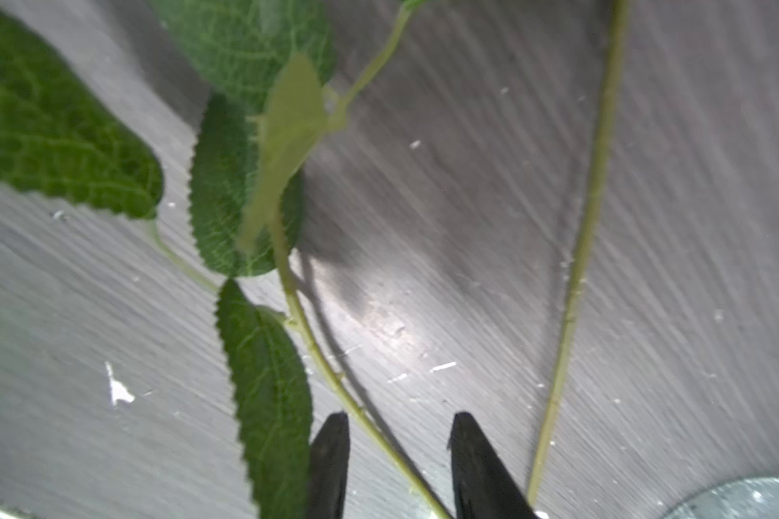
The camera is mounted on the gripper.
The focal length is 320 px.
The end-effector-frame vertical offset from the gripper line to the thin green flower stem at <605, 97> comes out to 8.2 centimeters up.
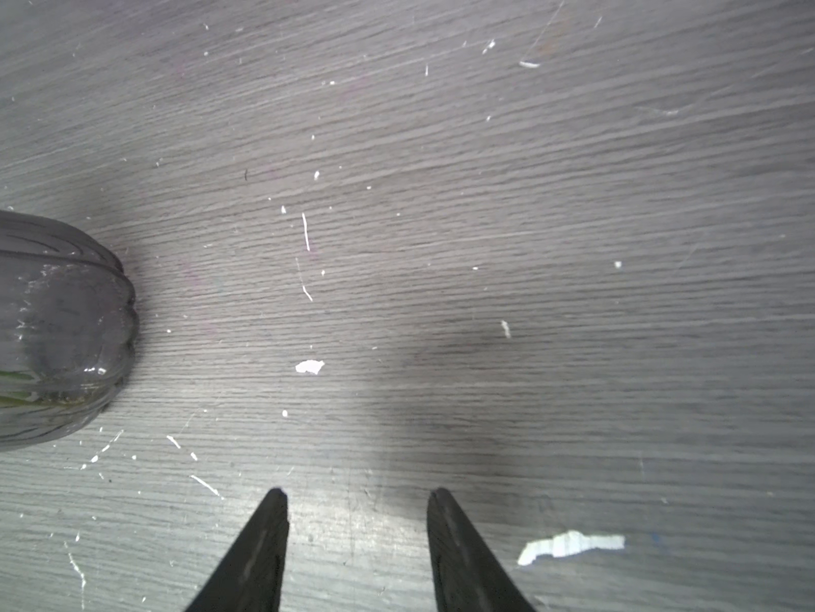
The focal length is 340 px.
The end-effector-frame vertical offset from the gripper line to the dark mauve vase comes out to 2.7 centimeters up.
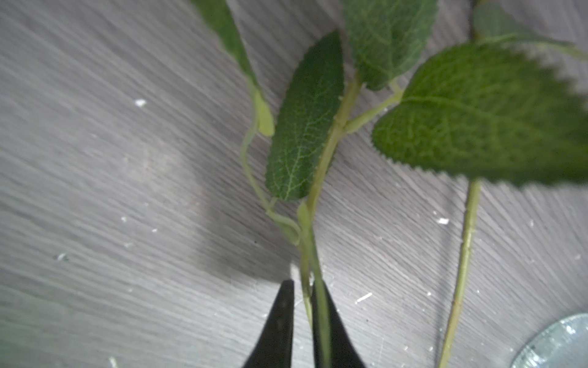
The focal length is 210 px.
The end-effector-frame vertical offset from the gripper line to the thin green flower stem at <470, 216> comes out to 2.0 centimeters up.
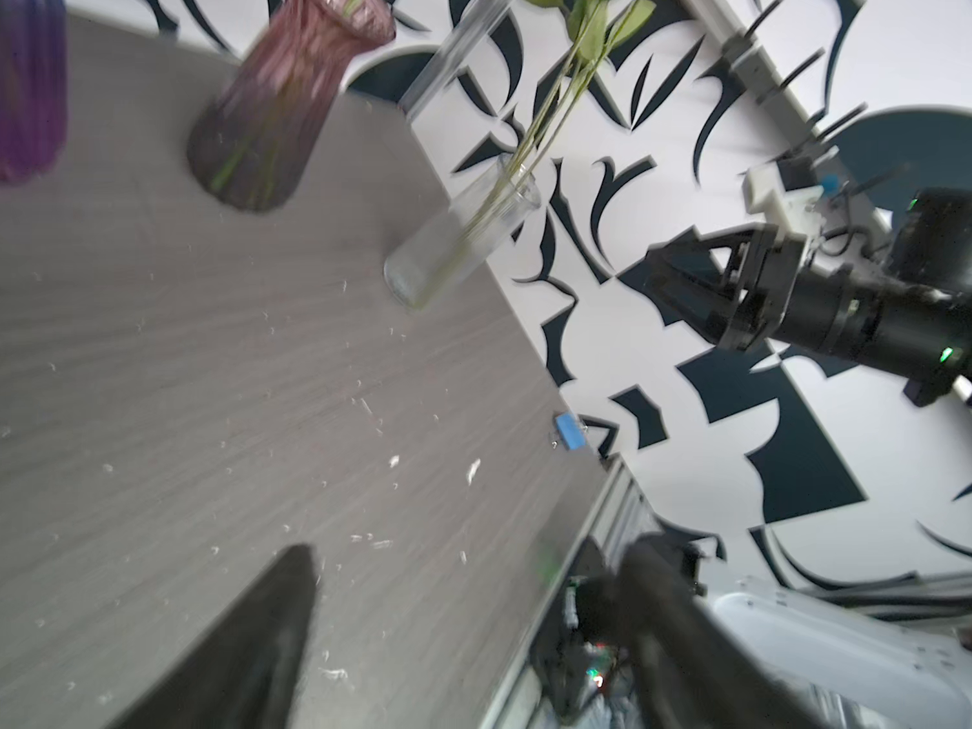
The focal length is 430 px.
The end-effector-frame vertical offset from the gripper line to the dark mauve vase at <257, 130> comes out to 6.0 centimeters up.
